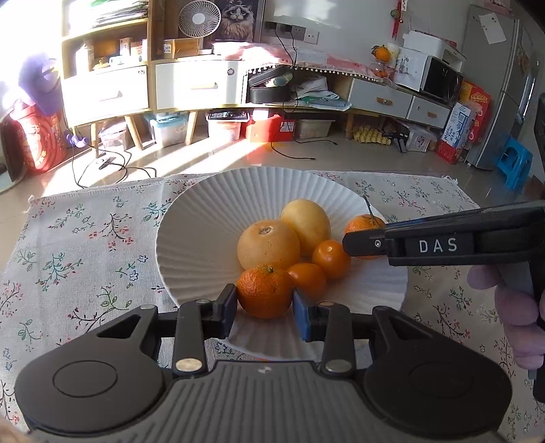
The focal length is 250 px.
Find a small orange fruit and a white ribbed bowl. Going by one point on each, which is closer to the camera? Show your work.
Small orange fruit: pixel (265, 288), depth ≈ 14.8 cm
White ribbed bowl: pixel (201, 228), depth ≈ 21.8 cm
Comparison: 14.8 < 21.8
Closer: small orange fruit
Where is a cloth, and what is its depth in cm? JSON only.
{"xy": [82, 265], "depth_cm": 19.4}
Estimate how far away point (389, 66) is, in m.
1.20
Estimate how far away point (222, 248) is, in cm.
21.8
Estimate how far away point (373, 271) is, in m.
0.20
